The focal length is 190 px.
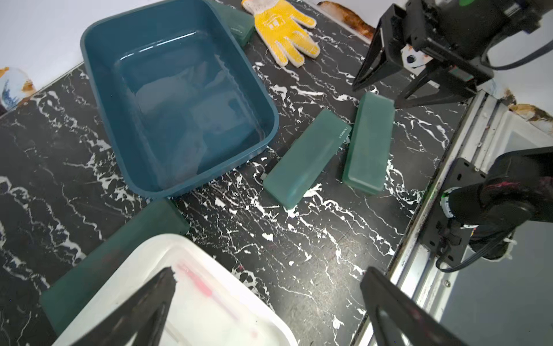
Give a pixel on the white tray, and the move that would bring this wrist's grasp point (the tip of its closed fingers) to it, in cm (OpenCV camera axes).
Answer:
(215, 314), offset (-7.8, 14.4, 18.0)

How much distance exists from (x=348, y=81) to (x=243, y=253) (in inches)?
16.07

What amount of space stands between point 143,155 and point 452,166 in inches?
23.26

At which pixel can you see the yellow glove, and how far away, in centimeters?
(281, 32), 46.7 centimeters

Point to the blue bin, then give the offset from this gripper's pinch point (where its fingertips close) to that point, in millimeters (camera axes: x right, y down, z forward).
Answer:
(167, 50), offset (-225, -291, 329)

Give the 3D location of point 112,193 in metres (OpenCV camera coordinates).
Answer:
(-0.272, 0.040, 0.334)

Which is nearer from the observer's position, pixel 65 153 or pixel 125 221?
pixel 125 221

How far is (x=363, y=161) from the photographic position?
0.357 meters

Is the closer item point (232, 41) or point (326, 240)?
point (326, 240)

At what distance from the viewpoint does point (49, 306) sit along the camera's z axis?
0.262 metres

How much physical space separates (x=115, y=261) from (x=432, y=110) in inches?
26.00

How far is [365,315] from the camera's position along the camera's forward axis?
0.999 feet

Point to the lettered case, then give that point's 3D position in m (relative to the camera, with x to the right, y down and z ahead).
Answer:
(305, 161), at (0.063, -0.011, 0.352)

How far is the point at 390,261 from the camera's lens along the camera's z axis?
33.0 centimetres

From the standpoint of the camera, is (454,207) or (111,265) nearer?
(111,265)

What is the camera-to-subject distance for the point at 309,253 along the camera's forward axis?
0.325 m

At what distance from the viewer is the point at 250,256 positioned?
1.042 feet

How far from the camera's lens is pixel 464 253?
330 millimetres

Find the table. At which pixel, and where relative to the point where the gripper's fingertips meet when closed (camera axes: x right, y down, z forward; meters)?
[299,240], offset (0.049, 0.064, 0.236)

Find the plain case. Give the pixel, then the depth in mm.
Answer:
(367, 140), 372 mm

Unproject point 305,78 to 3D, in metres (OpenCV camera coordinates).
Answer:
(0.080, -0.190, 0.439)

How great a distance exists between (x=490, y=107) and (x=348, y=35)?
365mm

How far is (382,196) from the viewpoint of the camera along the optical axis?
0.366 metres
